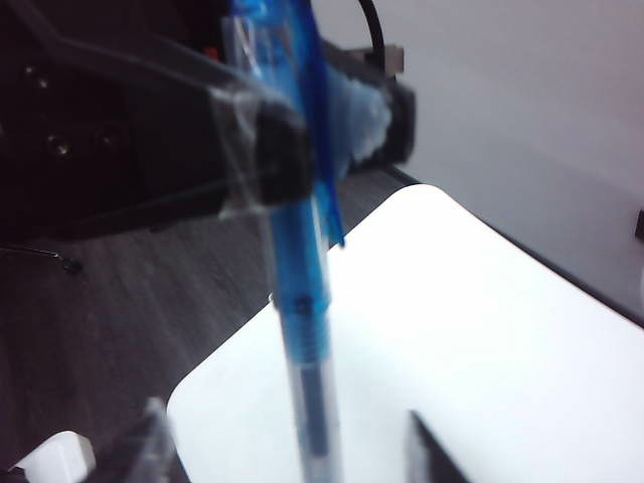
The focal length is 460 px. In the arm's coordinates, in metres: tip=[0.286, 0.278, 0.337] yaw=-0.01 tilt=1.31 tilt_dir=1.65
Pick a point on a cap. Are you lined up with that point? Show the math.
Cap: at (302, 91)
Where the gripper would land, going straight down: below the image
Error right in the image ~ 0.021 m
Error up in the image ~ 0.036 m
Image right, in the arm's axes = (cos(yaw), sin(yaw)) = (cos(-0.01), sin(-0.01)) = (1.000, -0.010)
Image up, in the arm's axes = (-sin(yaw), cos(yaw)) = (0.010, 1.000)
Move = error right * image right + error up * image up = 0.021 * (1.000, -0.010) + 0.036 * (0.010, 1.000) = (0.021, 0.036) m
Target = tip + move = (0.286, 0.278) + (0.021, 0.036) = (0.307, 0.314) m
Length of the move = sqrt(0.021**2 + 0.036**2) = 0.042 m
Lined up (within 0.02 m)? 0.042 >= 0.02, so no
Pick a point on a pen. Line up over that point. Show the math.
Pen: at (306, 343)
Where the gripper would land, going straight down: below the image
Error right in the image ~ 0.006 m
Error up in the image ~ 0.015 m
Image right, in the arm's axes = (cos(yaw), sin(yaw)) = (cos(-0.01), sin(-0.01)) = (1.000, -0.010)
Image up, in the arm's axes = (-sin(yaw), cos(yaw)) = (0.010, 1.000)
Move = error right * image right + error up * image up = 0.006 * (1.000, -0.010) + 0.015 * (0.010, 1.000) = (0.006, 0.015) m
Target = tip + move = (0.286, 0.278) + (0.006, 0.015) = (0.292, 0.293) m
Length of the move = sqrt(0.006**2 + 0.015**2) = 0.016 m
Lined up already (within 0.02 m)? 0.016 < 0.02, so yes
